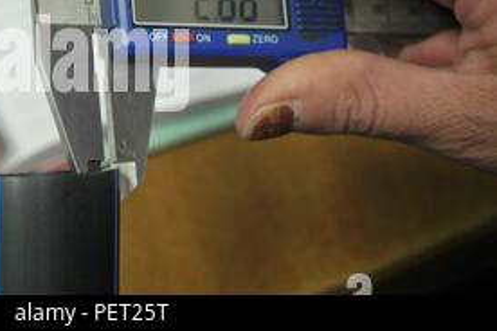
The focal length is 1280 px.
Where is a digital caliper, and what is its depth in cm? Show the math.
Location: (191, 13)
Opposite edges: (36, 31), (447, 13)
Size in pixels = sqrt((447 - 36)^2 + (31 - 13)^2) = 411 px
True size: about 11.2 cm
Distance from the camera = focal length * true size / size in pixels = 1280 * 11.2 / 411 = 34.9 cm
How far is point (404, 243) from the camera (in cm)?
40.6
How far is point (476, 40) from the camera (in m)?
0.380
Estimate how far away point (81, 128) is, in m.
0.329
